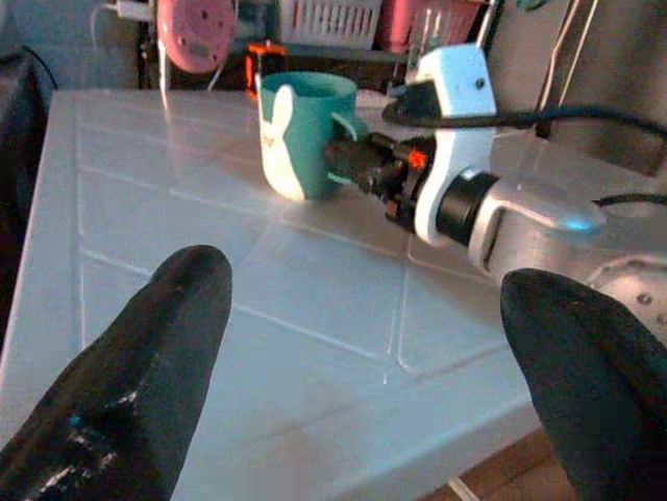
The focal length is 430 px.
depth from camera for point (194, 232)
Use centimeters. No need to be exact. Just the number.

32

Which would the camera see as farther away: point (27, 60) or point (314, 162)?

point (27, 60)

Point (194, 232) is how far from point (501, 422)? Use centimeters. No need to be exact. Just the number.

24

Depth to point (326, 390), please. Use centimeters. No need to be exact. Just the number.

20

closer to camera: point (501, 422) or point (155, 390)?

point (155, 390)

